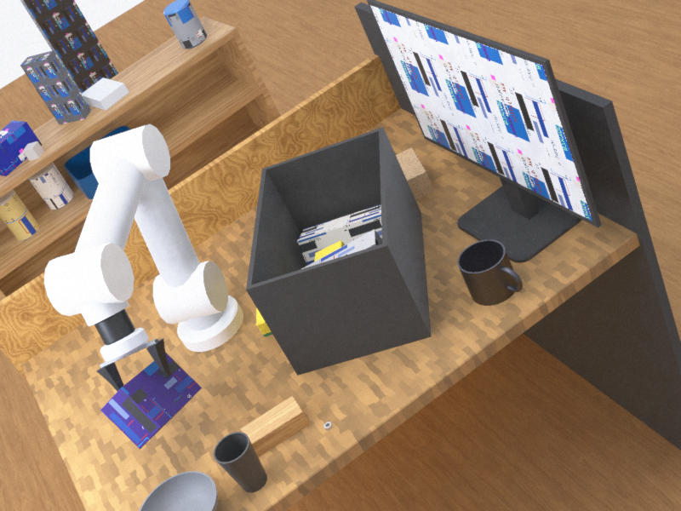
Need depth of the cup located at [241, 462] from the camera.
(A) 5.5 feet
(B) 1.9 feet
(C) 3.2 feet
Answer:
(A)
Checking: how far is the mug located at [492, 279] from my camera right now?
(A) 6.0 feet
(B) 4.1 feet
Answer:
(A)
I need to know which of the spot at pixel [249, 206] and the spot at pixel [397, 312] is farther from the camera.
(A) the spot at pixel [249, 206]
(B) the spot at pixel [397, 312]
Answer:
(A)
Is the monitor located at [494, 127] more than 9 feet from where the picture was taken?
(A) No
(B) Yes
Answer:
(A)
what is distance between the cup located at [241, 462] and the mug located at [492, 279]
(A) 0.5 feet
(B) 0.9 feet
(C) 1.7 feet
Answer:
(C)
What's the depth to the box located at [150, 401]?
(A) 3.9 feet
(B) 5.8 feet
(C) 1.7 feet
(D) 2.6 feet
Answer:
(B)
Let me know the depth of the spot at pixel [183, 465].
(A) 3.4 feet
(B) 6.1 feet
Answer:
(B)
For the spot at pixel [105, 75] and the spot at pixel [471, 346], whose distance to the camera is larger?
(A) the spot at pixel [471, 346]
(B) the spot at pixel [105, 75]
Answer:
(B)
